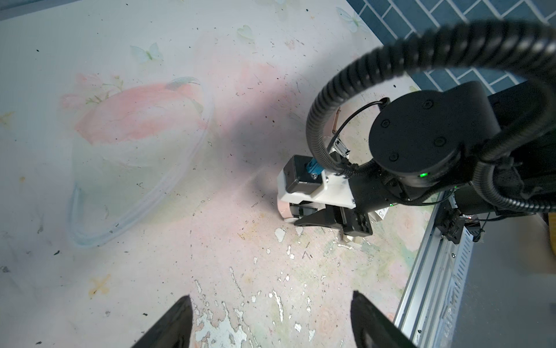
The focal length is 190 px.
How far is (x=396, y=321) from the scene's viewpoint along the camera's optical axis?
0.349m

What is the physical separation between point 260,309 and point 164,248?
0.152 metres

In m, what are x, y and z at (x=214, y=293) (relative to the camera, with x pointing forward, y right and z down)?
(0.259, -0.075, 0.129)

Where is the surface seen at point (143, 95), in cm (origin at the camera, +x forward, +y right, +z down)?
(29.5, -19.3, -13.1)

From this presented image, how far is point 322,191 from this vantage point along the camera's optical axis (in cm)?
19.3

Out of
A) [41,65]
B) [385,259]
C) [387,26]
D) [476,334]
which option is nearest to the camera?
[41,65]

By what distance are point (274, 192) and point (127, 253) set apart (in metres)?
0.212

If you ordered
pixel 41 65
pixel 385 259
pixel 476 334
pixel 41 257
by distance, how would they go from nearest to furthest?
pixel 41 257, pixel 41 65, pixel 385 259, pixel 476 334

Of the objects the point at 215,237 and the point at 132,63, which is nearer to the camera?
the point at 215,237

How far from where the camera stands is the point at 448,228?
0.447 m

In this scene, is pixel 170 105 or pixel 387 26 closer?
pixel 170 105

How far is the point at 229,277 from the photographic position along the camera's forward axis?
27.0cm

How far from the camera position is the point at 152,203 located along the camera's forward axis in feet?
0.855

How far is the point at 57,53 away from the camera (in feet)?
0.884

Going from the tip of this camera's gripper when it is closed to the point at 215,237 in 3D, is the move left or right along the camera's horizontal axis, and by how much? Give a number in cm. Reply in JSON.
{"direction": "left", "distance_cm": 7.9}

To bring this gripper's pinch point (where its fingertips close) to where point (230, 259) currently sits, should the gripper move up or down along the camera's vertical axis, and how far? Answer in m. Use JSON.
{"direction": "down", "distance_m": 0.042}

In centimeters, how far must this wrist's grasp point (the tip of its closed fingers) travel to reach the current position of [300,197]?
12.0

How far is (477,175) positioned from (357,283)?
0.262 m

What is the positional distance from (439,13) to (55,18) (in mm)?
803

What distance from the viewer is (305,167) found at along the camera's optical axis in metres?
0.188

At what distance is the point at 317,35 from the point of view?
48.7 centimetres

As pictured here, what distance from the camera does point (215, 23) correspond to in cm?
38.1

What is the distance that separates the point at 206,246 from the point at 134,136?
0.177 metres

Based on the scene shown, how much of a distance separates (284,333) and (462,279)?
432mm

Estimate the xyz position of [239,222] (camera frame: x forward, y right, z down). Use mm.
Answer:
(295, -48, 48)

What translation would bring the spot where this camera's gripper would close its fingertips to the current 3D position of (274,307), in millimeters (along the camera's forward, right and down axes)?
(188, 6, 108)

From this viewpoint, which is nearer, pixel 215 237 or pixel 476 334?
pixel 215 237
